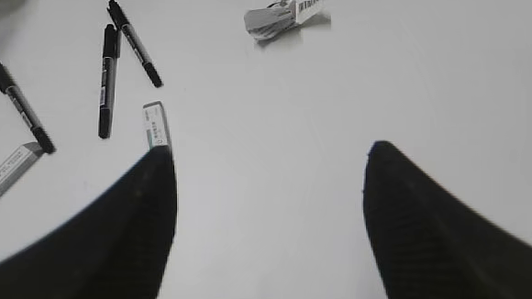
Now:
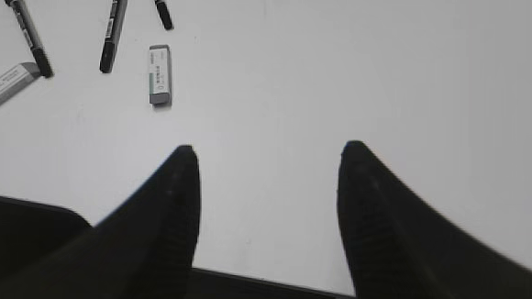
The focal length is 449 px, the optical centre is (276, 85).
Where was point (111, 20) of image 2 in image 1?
[103, 88]
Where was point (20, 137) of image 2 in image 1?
[32, 214]
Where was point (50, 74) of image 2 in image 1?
[53, 150]
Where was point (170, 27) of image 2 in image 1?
[159, 84]
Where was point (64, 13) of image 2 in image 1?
[58, 90]
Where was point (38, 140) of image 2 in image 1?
[50, 214]
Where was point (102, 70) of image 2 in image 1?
[101, 136]
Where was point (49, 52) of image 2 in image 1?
[48, 130]
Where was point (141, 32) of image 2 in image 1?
[133, 94]
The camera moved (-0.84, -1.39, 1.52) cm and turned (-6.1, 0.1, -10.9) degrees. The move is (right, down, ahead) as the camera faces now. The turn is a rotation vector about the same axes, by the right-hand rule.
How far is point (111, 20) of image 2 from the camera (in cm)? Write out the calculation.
Match in image 1: (103, 88)
Lens distortion: small
With the camera's turn undone = (103, 88) rotated by (6.1, -0.1, 10.9) degrees = (108, 7)
Disparity in y = 7 - 20 = -13 px
Pixels from centre = 7 - 85 = -78 px
Depth = (focal length · move down - pixels from centre · move ahead) / disparity = (449 · (-1.39) - (-78) · 1.52) / (-13) = (-624.11 - (-118.56)) / (-13) = -505.55 / (-13) = 38.9 cm
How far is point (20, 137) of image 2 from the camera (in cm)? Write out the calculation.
Match in image 1: (32, 214)
Lens distortion: small
With the camera's turn undone = (32, 214) rotated by (6.1, -0.1, 10.9) degrees = (20, 117)
Disparity in y = 117 - 137 = -20 px
Pixels from centre = 117 - 85 = 32 px
Depth = (focal length · move down - pixels from centre · move ahead) / disparity = (449 · (-1.39) - 32 · 1.52) / (-20) = (-624.11 - 48.64) / (-20) = -672.75 / (-20) = 33.6 cm
